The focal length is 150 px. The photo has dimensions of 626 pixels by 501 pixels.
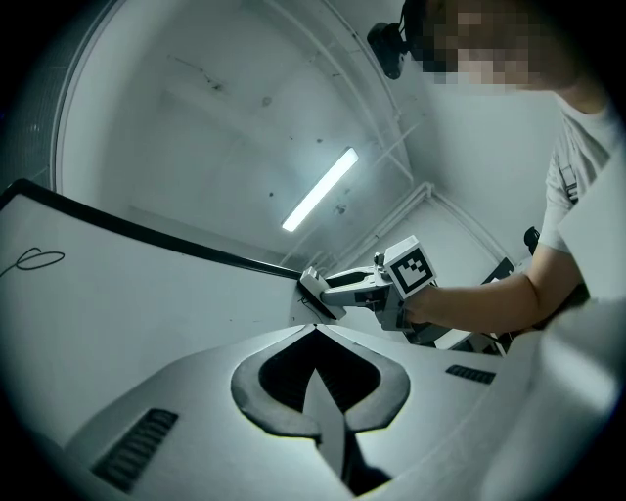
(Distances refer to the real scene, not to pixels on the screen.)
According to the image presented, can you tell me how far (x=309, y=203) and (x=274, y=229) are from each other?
1339mm

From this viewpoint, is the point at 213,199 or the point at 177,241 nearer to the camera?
the point at 177,241

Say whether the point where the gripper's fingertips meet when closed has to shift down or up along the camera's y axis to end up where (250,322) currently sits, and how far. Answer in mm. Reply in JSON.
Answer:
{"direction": "down", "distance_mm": 28}

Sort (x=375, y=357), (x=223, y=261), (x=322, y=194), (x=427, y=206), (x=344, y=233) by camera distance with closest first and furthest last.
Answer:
1. (x=375, y=357)
2. (x=223, y=261)
3. (x=322, y=194)
4. (x=427, y=206)
5. (x=344, y=233)

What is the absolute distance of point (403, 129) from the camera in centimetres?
185.2

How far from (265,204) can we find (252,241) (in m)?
0.814

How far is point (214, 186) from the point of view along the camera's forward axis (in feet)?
5.675

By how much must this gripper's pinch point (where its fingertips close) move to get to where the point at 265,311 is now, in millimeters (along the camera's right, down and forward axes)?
(-69, 25, 68)

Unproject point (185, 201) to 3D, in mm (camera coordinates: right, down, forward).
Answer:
(-1783, -700, 1626)

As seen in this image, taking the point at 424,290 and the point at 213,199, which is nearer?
the point at 424,290

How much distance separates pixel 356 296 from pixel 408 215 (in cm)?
317.5

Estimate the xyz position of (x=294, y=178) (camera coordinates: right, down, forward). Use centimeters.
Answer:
(-28.8, -114.3, 217.7)

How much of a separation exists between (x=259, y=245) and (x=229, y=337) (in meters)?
2.933

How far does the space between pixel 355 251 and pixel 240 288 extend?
9.528ft

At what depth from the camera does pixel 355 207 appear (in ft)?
9.768

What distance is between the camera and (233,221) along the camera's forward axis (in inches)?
89.10

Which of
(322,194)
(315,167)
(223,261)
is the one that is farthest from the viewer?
(315,167)

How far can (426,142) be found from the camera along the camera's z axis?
184.4cm

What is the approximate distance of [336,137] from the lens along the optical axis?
1.886 metres

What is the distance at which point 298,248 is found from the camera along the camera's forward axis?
3243 mm

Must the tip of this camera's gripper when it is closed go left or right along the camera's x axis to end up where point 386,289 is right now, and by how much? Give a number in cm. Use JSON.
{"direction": "right", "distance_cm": 10.5}

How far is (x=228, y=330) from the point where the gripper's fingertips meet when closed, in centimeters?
9.7

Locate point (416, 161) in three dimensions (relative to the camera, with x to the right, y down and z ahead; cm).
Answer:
(212.4, -184.5, 241.5)

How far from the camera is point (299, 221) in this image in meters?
1.755

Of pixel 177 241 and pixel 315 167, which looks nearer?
pixel 177 241

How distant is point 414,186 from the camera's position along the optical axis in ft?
8.381

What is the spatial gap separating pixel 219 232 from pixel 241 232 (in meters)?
0.374
